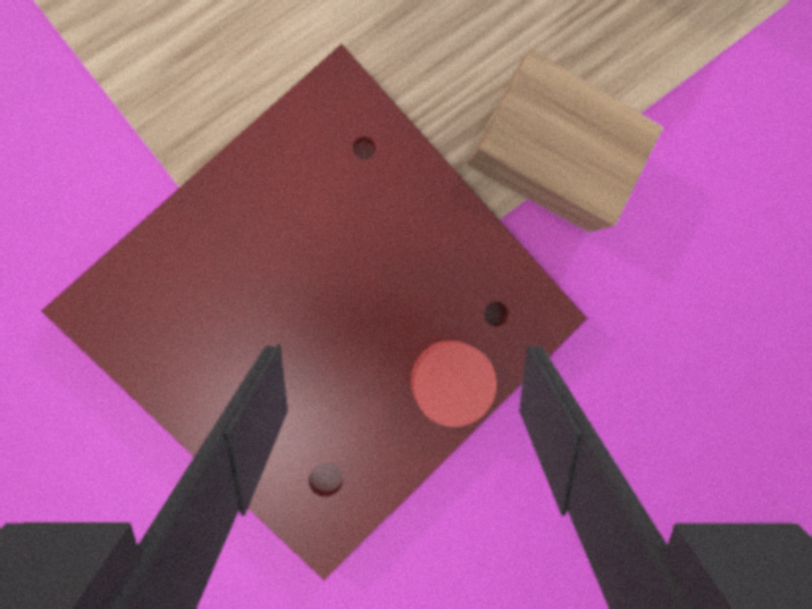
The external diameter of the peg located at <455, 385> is 0.028 meters.
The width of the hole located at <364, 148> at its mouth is 0.008 meters.
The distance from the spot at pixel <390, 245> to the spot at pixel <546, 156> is 0.059 meters.
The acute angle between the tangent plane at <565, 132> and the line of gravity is 90°.
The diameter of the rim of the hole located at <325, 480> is 0.012 meters.
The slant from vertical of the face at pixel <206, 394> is 90°.
